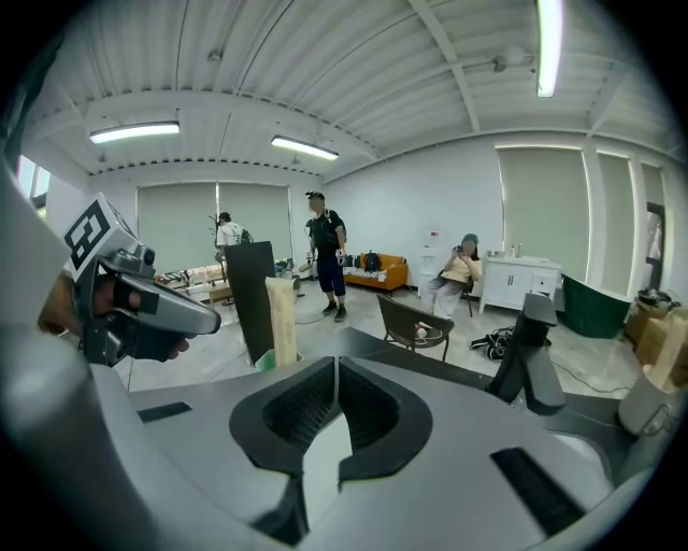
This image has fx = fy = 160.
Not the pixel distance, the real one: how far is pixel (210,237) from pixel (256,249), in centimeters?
282.1
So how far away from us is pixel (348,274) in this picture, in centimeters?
340.5
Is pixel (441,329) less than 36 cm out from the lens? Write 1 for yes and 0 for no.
0
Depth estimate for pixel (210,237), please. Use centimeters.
287.7
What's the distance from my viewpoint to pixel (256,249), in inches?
45.8
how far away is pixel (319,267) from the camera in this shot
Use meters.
2.133
